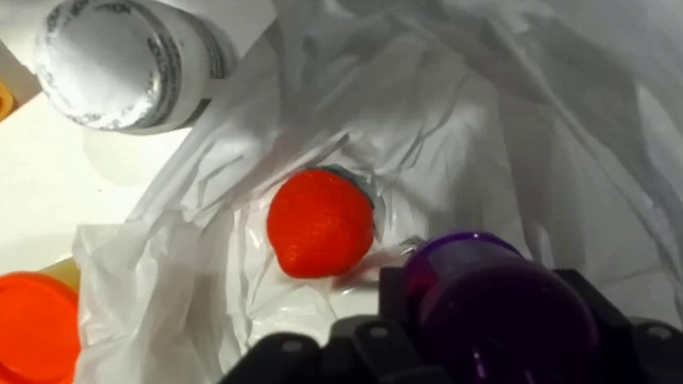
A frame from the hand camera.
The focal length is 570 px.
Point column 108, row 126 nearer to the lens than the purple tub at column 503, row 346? No.
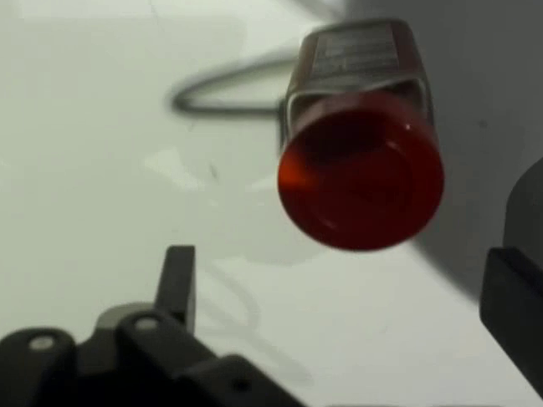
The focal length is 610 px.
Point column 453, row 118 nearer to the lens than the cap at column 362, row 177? No.
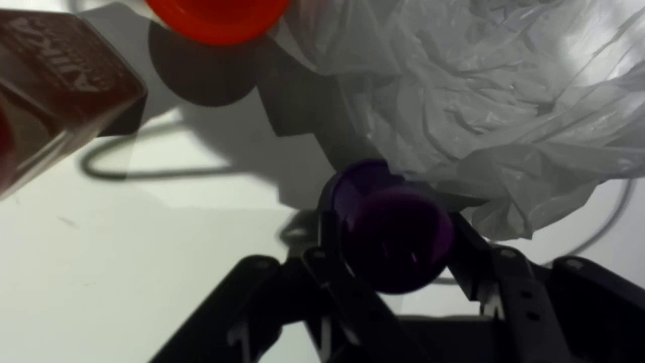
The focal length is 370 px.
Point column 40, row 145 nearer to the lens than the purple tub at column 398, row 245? Yes.
